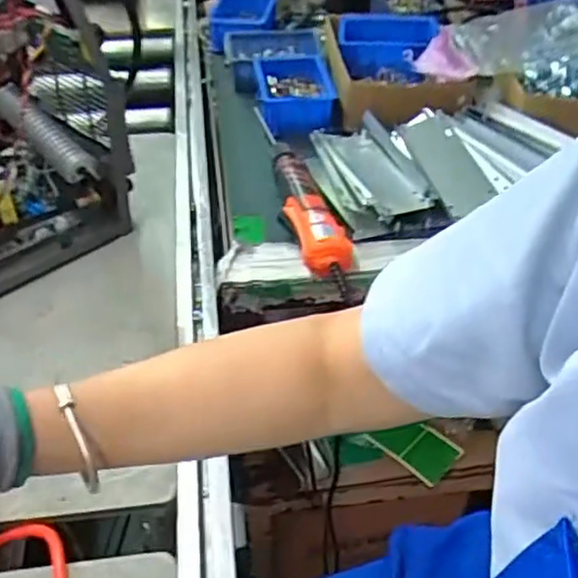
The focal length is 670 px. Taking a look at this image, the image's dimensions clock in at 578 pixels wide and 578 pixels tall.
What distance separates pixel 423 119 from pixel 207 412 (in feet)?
1.888

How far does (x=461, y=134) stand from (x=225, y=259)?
1.167ft

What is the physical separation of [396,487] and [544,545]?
73.7 centimetres

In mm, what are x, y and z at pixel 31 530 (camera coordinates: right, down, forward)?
(-192, 180, 501)

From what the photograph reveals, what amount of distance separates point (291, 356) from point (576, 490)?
0.623ft

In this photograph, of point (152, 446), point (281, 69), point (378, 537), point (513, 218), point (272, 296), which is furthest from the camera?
point (378, 537)

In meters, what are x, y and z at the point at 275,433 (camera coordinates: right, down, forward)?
(-0.008, 0.084, 0.389)

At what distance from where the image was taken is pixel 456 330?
29.1 cm

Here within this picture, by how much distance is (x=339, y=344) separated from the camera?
1.260 ft

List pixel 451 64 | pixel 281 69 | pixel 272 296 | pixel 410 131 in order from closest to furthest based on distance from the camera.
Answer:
pixel 272 296, pixel 410 131, pixel 451 64, pixel 281 69

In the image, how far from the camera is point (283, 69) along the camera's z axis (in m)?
1.008

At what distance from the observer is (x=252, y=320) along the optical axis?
2.307ft

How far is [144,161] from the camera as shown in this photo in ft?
2.819

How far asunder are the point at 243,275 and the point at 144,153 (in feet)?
0.936

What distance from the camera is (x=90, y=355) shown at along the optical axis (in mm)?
640

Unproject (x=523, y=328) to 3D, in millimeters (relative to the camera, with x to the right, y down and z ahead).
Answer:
(92, 16, 264)

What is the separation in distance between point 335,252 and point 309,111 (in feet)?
1.036

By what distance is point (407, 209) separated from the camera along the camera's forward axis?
0.737 metres

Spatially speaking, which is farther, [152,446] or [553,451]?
[152,446]

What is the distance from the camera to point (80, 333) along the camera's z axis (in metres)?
0.652

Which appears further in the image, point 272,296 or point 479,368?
point 272,296

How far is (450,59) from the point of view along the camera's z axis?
907 mm
